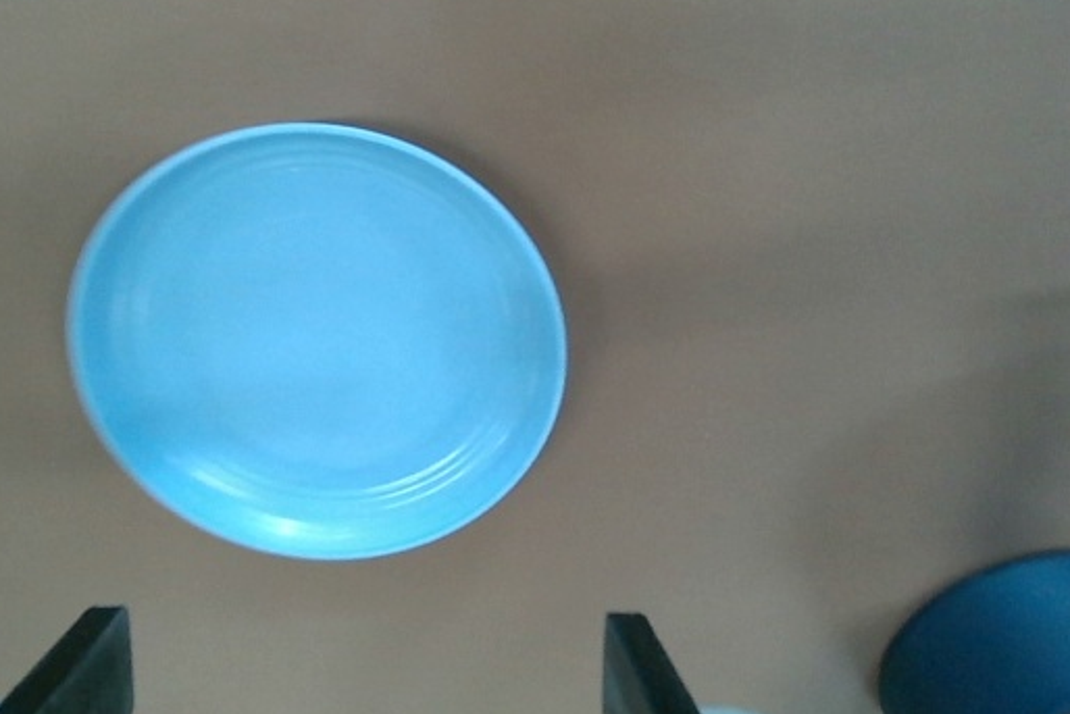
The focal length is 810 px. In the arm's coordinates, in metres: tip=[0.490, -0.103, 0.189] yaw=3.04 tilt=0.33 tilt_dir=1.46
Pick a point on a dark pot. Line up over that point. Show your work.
Dark pot: pixel (994, 660)
Spot straight below the gripper: (397, 290)
Gap right in the image ≈ 0.274 m
Gap up in the image ≈ -0.172 m
Image right, in the arm's axes = (cos(yaw), sin(yaw)) = (cos(3.04), sin(3.04)) = (-0.995, 0.101)
Image up, in the arm's axes = (-sin(yaw), cos(yaw)) = (-0.101, -0.995)
Move = gap right · image right + gap up · image up = 0.274 · (-0.995, 0.101) + (-0.172) · (-0.101, -0.995) = (-0.255, 0.199) m
Target = tip + move = (0.490, -0.103) + (-0.255, 0.199) = (0.235, 0.096) m
Distance to move = √((-0.255)² + 0.199²) = 0.323 m
Already lined up (within 0.02 m)? 0.323 ≥ 0.02, so no
